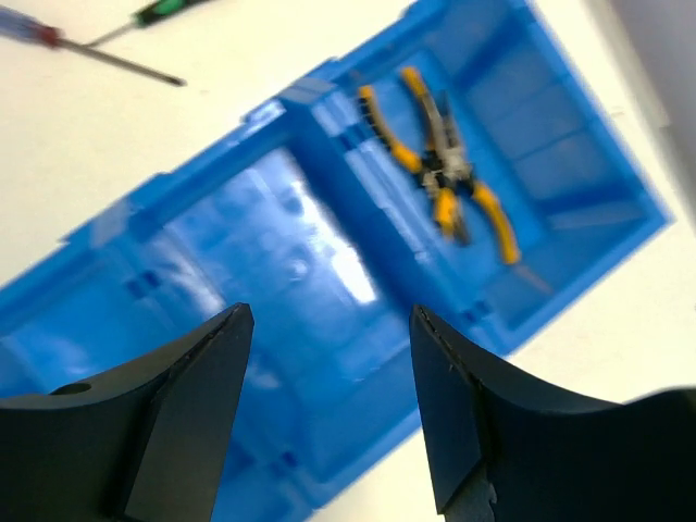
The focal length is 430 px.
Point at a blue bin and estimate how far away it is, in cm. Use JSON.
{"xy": [296, 220], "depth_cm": 36.3}
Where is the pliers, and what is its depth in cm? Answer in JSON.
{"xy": [443, 171], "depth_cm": 35.8}
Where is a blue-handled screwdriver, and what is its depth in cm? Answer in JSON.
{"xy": [17, 26], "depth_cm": 33.2}
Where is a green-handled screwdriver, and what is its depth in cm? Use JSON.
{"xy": [141, 22], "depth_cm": 34.6}
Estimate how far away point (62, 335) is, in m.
0.34
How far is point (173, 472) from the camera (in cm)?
8.5
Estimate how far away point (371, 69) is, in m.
0.35
